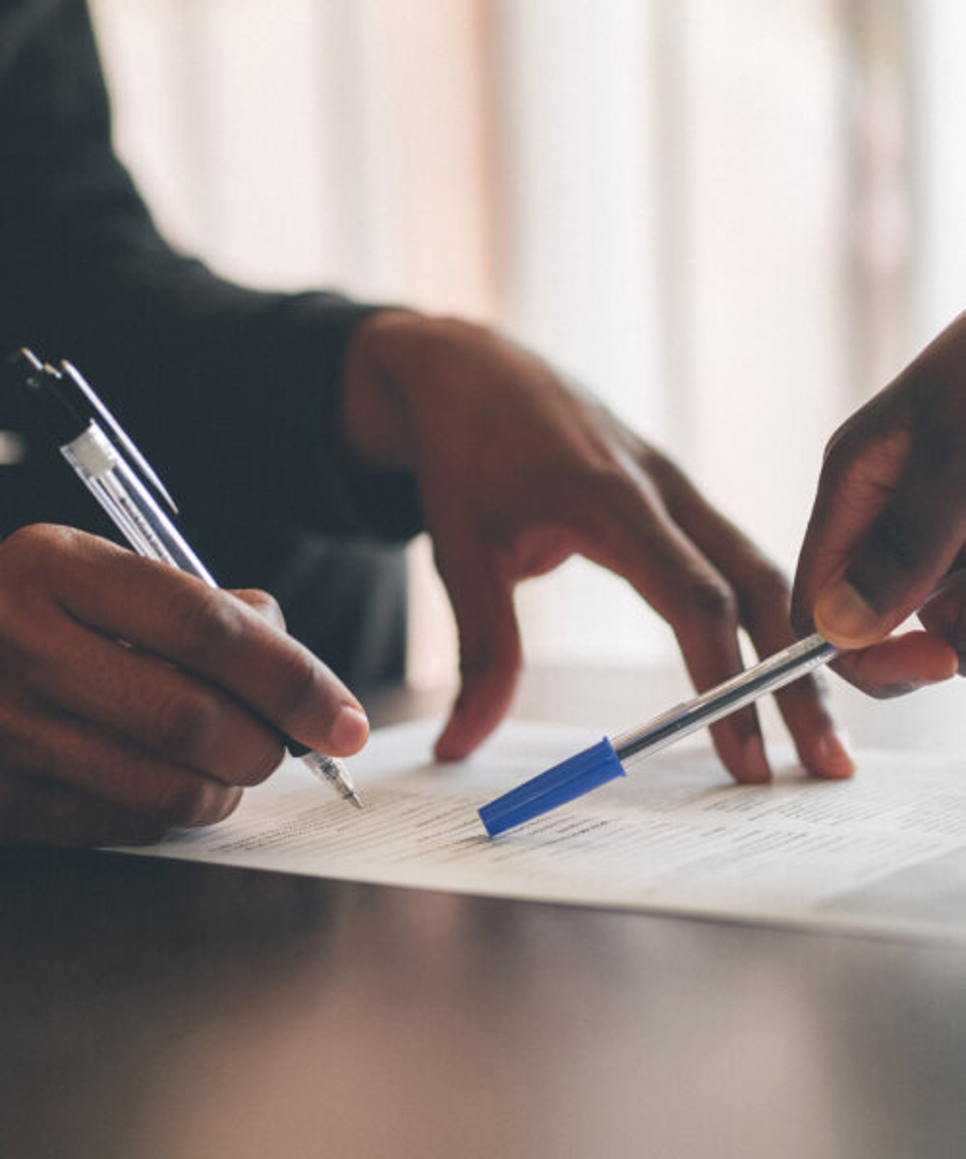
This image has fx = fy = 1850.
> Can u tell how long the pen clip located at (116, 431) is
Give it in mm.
46
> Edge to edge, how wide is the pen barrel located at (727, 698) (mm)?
7
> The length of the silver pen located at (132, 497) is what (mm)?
136
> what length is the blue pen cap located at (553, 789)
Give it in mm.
35
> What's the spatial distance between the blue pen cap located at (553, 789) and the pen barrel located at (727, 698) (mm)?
47
